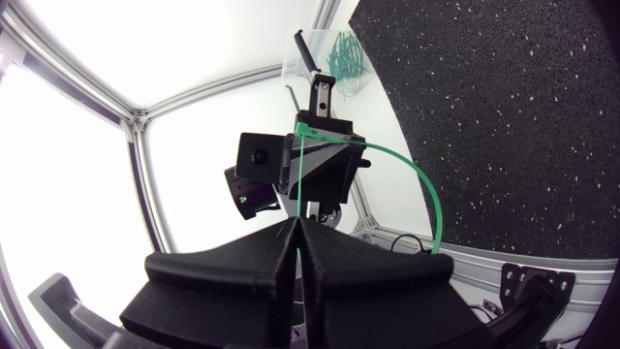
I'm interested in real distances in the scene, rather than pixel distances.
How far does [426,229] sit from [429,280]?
21.40 inches

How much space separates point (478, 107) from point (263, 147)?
0.316 m

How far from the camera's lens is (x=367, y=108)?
1.934ft

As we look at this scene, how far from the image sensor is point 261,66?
804 mm

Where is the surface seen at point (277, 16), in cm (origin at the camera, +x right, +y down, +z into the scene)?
(-7.0, -43.9, 55.3)

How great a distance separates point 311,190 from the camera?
17.1cm

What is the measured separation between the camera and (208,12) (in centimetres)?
43.2

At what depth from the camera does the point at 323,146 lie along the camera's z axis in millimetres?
129

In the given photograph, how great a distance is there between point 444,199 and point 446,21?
338mm

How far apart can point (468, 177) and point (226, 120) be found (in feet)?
2.562

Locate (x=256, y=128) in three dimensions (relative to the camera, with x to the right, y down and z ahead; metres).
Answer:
(-0.167, -0.132, 0.809)

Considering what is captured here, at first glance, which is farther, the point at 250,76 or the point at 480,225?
the point at 250,76

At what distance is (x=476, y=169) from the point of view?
284 millimetres

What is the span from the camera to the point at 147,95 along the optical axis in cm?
64.6

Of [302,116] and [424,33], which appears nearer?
[302,116]

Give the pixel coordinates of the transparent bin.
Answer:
(334, 52)

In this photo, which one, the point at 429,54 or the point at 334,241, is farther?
the point at 429,54

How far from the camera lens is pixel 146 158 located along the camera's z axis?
0.709 m
